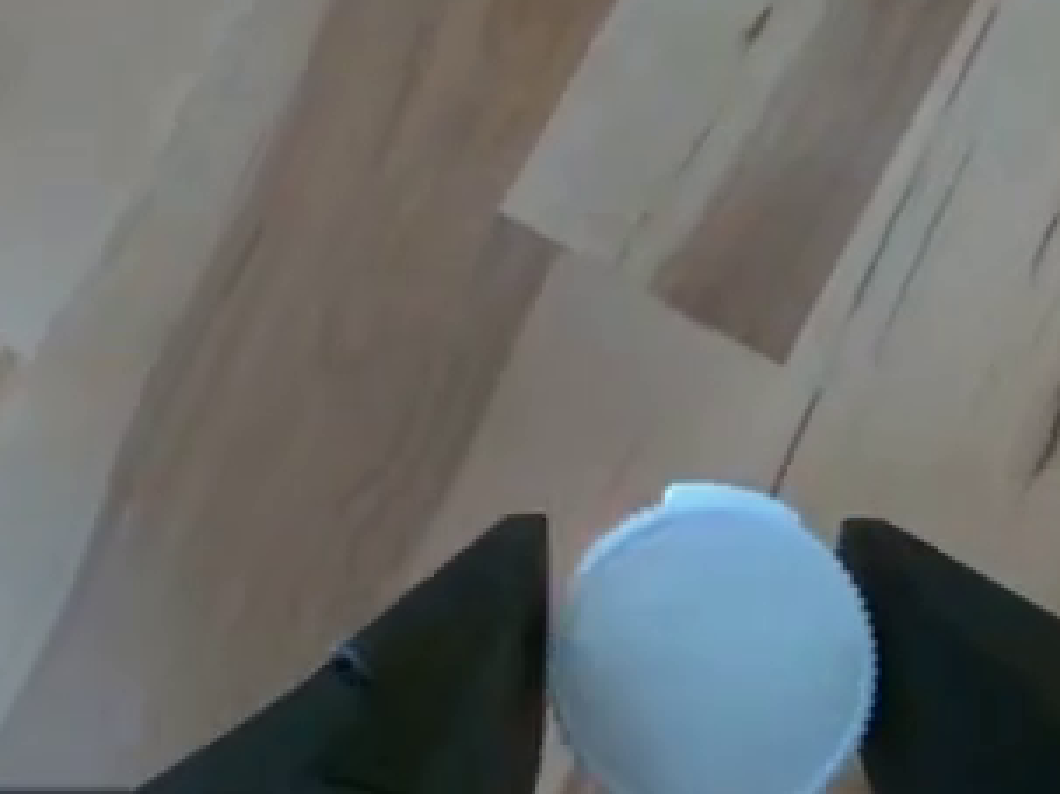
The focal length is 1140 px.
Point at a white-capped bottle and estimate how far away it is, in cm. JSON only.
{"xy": [704, 655], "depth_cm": 9.2}
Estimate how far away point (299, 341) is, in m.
0.154
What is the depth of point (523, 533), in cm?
10.0
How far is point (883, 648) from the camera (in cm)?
9.2
